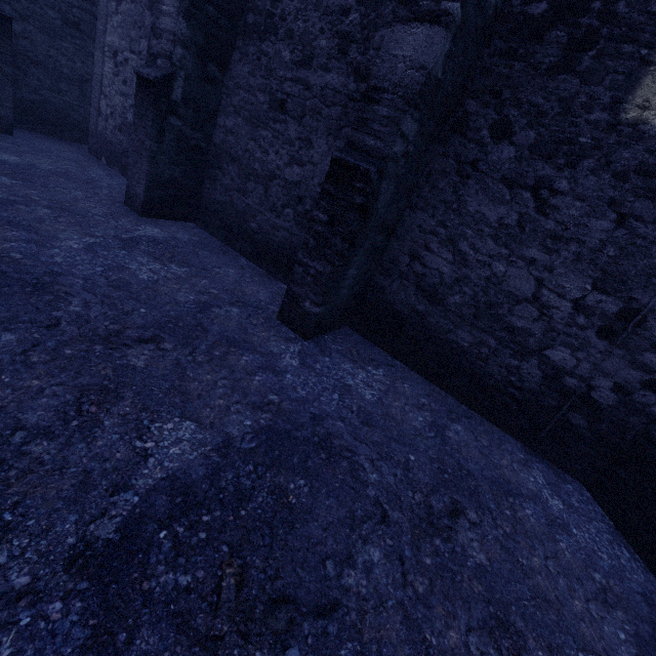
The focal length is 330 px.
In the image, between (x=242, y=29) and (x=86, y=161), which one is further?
(x=86, y=161)

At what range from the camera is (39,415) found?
223 cm

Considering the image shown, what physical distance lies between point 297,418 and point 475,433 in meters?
2.45

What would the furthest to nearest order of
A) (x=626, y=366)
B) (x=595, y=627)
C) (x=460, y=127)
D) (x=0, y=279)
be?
(x=460, y=127)
(x=626, y=366)
(x=0, y=279)
(x=595, y=627)

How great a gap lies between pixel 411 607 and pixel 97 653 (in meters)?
1.71

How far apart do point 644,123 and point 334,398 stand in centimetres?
424

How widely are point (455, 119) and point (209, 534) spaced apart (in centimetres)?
506

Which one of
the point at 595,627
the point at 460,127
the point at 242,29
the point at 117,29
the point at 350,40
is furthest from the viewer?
the point at 117,29

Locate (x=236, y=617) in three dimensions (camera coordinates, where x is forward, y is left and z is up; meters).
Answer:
(1.71, 0.48, -1.51)

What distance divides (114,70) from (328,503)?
33.9 ft

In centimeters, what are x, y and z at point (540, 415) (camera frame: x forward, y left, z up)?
(424, -275, -113)

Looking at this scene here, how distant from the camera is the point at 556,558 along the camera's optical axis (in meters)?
2.92

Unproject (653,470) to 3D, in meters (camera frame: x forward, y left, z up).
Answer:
(3.50, -3.47, -1.52)

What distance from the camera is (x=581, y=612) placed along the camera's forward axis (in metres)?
2.54

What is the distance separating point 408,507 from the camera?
2.76 m

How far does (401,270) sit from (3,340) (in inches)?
175

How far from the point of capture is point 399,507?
2725 mm

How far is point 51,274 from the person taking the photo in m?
3.63

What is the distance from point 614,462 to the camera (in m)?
3.87

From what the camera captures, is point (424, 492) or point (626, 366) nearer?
point (424, 492)

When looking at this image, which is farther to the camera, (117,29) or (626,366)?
(117,29)

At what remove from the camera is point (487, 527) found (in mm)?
2914

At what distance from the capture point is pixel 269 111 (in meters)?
5.63
